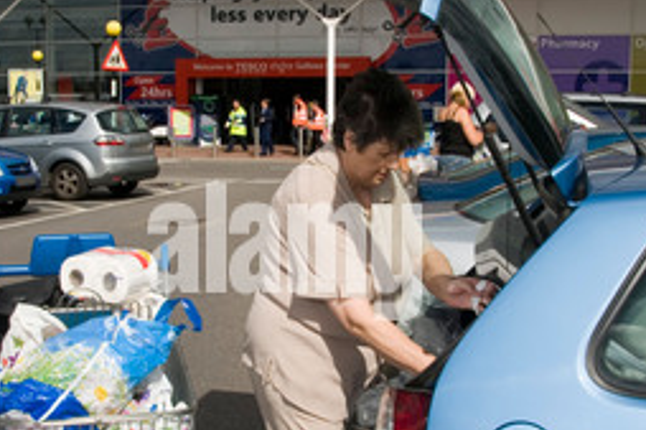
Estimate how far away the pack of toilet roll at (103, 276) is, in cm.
327.9
